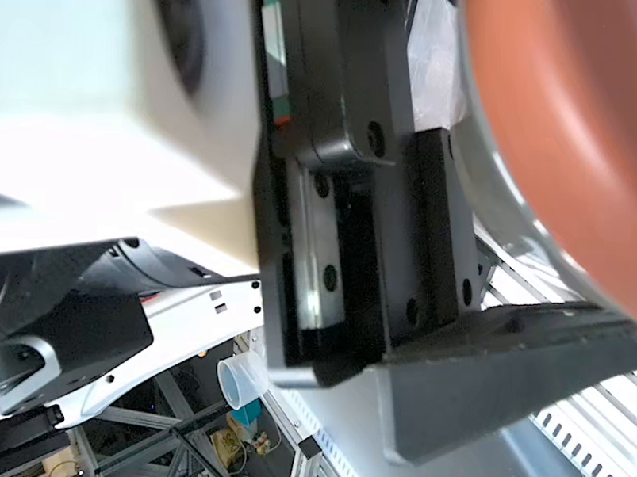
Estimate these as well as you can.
Prompt: Say the depth of the spot at x=485, y=326. Round it.
Response: 12 cm.

Prompt: What's the spatial distance between the spot at x=389, y=262 and the spot at x=328, y=344? Round it.
Response: 2 cm.

Prompt: How far does the spot at x=588, y=459 lie from the point of view of this shot? Round it.
Response: 43 cm.

Prompt: Give the depth of the spot at x=483, y=411 relative to the camera. Round it.
Response: 10 cm.

Prompt: Give the depth of the spot at x=366, y=283 relative to the camera. Round it.
Response: 12 cm.

Prompt: What's the distance between the spot at x=588, y=459 and the spot at x=366, y=283? Round it.
Response: 42 cm.

Prompt: The spot at x=389, y=262 is how far from the camera? Round it.
Response: 12 cm.

